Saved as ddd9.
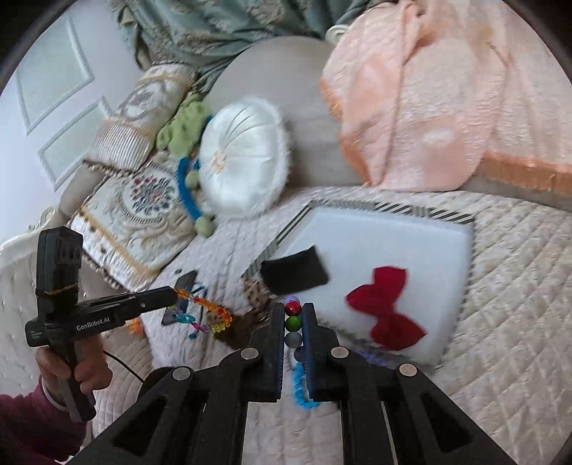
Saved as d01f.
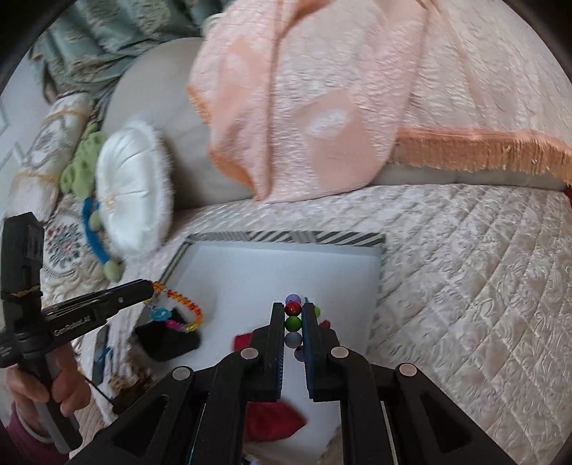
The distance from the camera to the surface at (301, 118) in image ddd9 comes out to 51.0 cm.
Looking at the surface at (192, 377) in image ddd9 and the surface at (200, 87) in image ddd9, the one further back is the surface at (200, 87) in image ddd9.
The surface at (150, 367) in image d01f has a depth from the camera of 22.8 cm.
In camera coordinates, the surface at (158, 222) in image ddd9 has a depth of 66.0 cm.
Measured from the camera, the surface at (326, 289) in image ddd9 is 31.9 cm away.
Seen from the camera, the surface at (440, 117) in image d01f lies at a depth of 17.1 cm.
